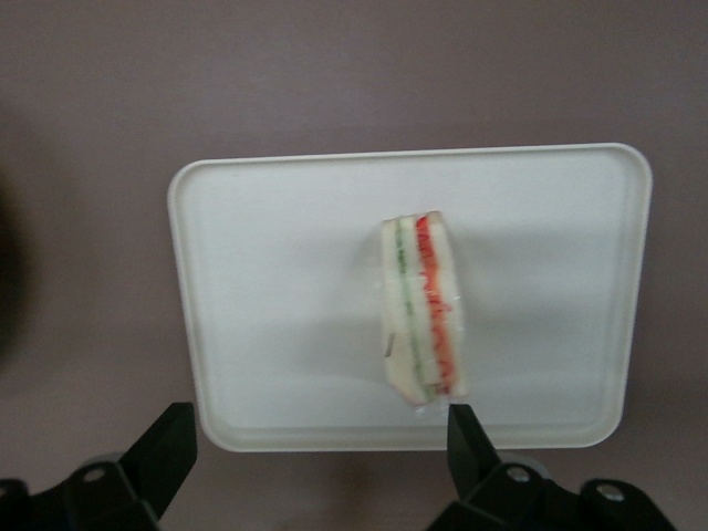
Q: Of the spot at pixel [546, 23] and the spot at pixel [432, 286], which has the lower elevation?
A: spot at pixel [546, 23]
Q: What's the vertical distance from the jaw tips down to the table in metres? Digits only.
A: 0.208
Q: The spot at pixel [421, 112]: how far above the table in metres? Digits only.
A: 0.000
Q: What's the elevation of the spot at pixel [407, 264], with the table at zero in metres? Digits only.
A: 0.042
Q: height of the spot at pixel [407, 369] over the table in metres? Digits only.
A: 0.091
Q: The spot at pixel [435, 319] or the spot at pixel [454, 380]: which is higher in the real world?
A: spot at pixel [454, 380]
